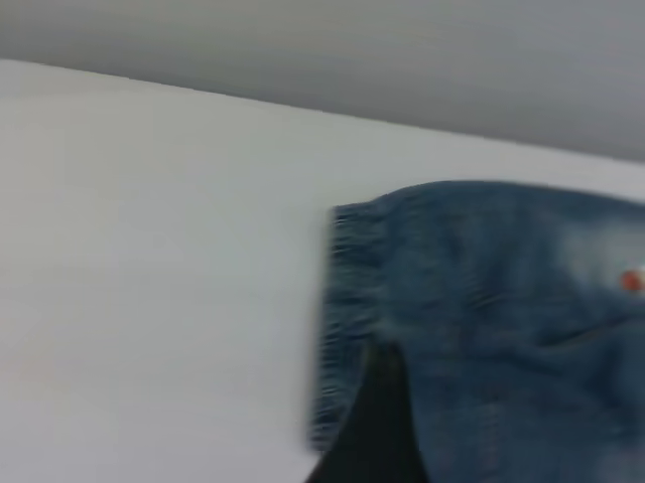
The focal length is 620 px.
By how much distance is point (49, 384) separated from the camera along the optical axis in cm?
46.8

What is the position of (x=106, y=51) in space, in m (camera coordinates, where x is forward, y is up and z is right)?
(0.729, 0.232, -0.261)

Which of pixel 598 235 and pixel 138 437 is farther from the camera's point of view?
pixel 598 235

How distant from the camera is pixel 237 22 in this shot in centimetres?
71.7

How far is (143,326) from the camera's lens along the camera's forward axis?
512mm

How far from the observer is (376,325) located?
527mm

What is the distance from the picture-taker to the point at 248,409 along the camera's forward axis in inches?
18.99

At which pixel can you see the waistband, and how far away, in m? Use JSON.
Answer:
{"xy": [349, 321], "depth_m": 0.527}

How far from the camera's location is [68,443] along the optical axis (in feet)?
1.456

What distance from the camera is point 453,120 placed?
79.8 cm

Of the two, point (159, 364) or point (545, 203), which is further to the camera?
point (545, 203)

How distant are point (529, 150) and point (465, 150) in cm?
8.6

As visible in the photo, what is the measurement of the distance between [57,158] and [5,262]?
129mm

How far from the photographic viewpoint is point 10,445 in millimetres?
436

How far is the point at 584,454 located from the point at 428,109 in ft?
1.491

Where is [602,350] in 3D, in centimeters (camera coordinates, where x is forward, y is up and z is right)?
(56.8, -9.3, 24.8)

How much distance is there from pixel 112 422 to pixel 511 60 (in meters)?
0.592
